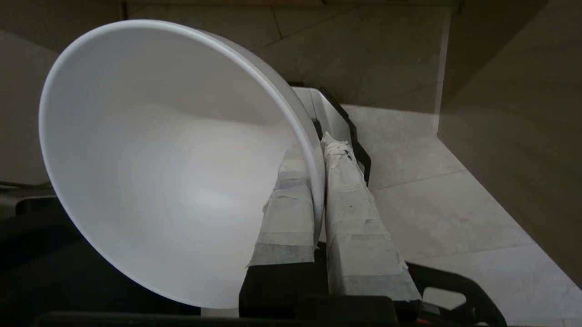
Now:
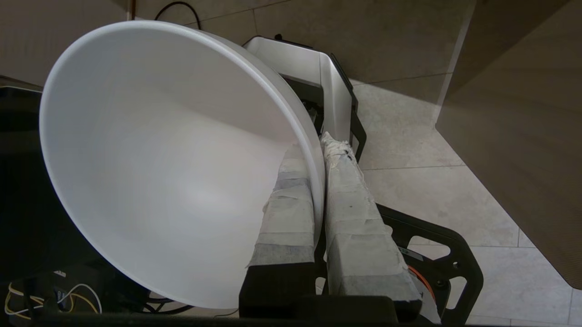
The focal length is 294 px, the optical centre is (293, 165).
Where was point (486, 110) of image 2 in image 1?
[481, 121]
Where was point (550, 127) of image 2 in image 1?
[544, 140]
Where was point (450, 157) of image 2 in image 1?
[459, 162]
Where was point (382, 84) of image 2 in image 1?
[377, 104]
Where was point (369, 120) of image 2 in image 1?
[371, 141]
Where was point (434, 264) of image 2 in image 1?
[452, 314]
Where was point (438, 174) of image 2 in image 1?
[450, 181]
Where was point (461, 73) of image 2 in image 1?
[451, 82]
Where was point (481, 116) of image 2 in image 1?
[478, 126]
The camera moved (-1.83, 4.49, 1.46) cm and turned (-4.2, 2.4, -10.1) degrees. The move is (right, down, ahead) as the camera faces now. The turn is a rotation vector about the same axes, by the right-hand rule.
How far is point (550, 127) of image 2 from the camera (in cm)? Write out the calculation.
Match in image 1: (544, 140)
Lens distortion: small
Without the rotation = (544, 140) rotated by (4.2, -2.4, 10.1) degrees = (527, 162)
Disparity in y = 162 − 127 = 35 px
Pixels from centre = 162 − 165 = -3 px
Depth = (focal length × move down − pixels from centre × move ahead) ÷ disparity = (294 × 4.49 − (-3) × 1.46) ÷ 35 = (1320.06 − (-4.38)) ÷ 35 = 1324.44 ÷ 35 = 37.8 cm
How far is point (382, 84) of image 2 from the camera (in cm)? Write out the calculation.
Match in image 1: (377, 104)
Lens distortion: small
Without the rotation = (377, 104) rotated by (4.2, -2.4, 10.1) degrees = (376, 97)
Disparity in y = 97 − 84 = 13 px
Pixels from centre = 97 − 165 = -68 px
Depth = (focal length × move down − pixels from centre × move ahead) ÷ disparity = (294 × 4.49 − (-68) × 1.46) ÷ 13 = (1320.06 − (-99.28)) ÷ 13 = 1419.34 ÷ 13 = 109.2 cm
